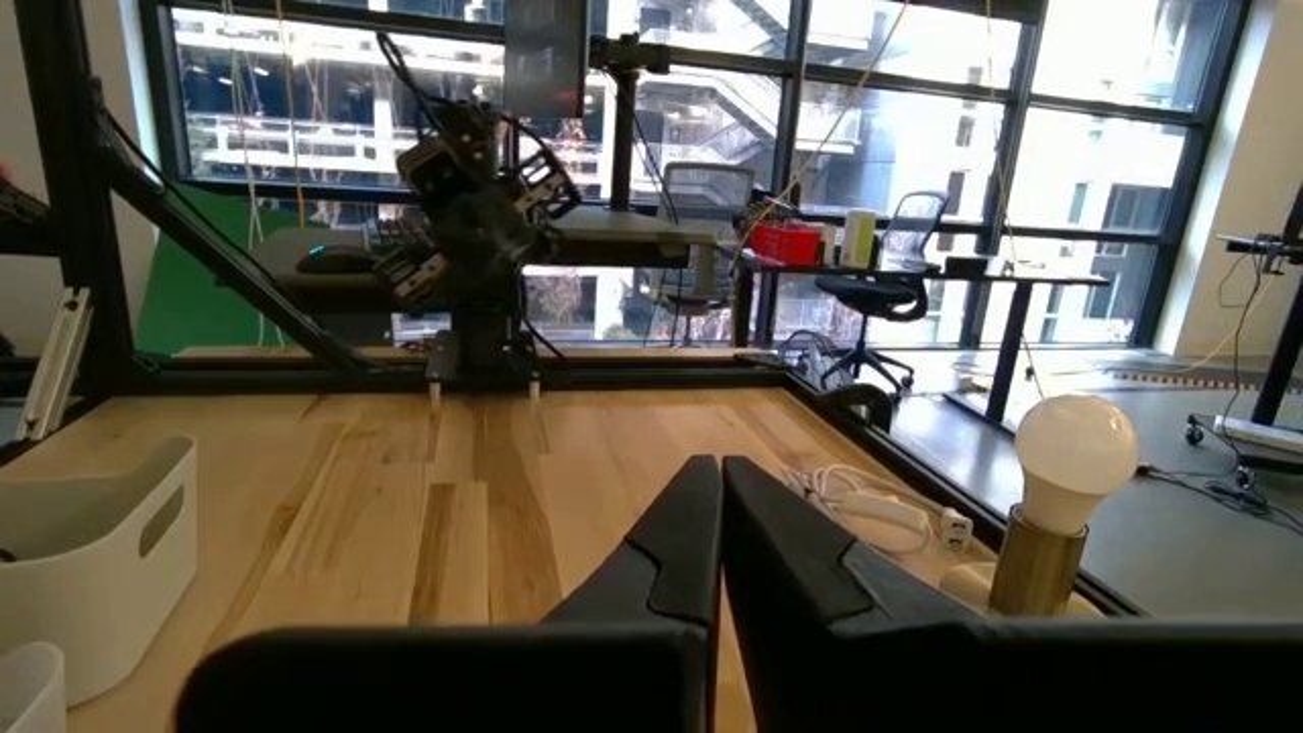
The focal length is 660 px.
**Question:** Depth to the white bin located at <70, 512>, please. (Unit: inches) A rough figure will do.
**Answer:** That's 15 inches.

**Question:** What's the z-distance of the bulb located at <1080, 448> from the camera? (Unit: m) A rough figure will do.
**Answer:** It's about 0.34 meters away.

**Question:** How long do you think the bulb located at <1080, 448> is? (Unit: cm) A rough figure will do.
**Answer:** 8 centimeters end to end.

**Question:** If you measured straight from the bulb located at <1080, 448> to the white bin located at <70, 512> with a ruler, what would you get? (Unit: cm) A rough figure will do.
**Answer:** roughly 57 centimeters

